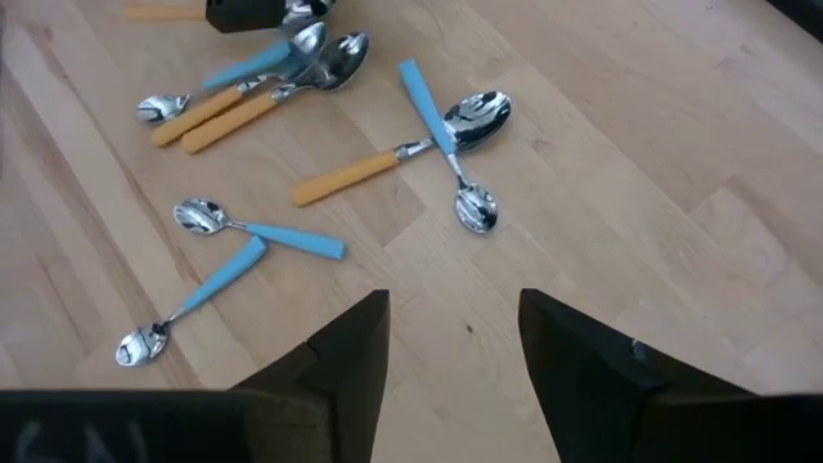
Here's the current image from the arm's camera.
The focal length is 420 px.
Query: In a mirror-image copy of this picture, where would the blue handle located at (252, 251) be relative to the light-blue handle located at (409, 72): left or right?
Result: right
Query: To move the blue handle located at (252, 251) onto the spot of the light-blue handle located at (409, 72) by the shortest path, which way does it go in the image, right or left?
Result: right
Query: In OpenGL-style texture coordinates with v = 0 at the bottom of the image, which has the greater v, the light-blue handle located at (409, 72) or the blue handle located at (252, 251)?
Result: the light-blue handle
